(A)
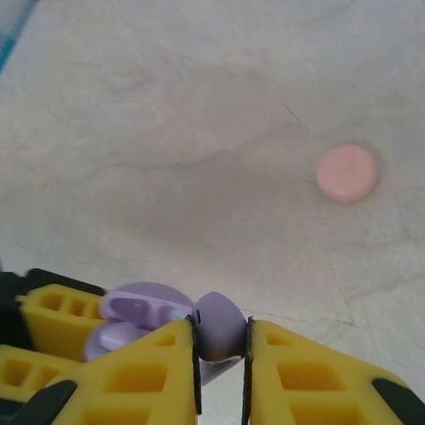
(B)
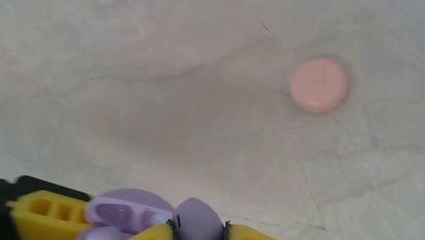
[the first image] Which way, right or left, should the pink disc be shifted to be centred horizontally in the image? Left.
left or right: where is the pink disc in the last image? Right.
